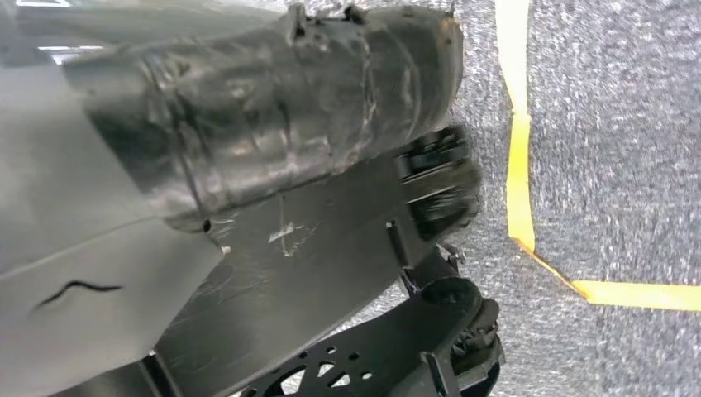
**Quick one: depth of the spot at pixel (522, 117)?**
26.2 centimeters or so.

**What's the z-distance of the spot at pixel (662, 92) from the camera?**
22.6 centimeters.

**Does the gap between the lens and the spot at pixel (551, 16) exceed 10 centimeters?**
yes

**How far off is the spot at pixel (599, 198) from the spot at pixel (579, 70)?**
Roughly 9.2 centimeters in a straight line.

